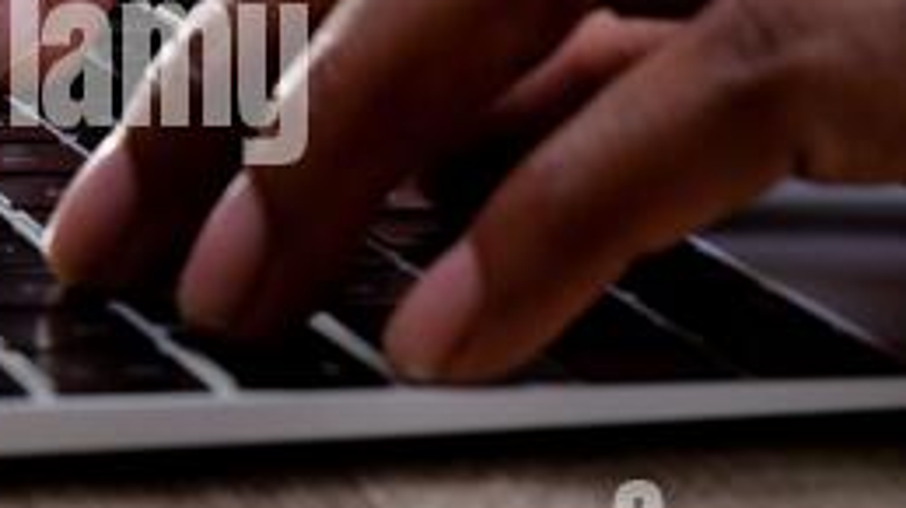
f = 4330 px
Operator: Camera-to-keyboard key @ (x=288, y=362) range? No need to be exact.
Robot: About 48 centimetres
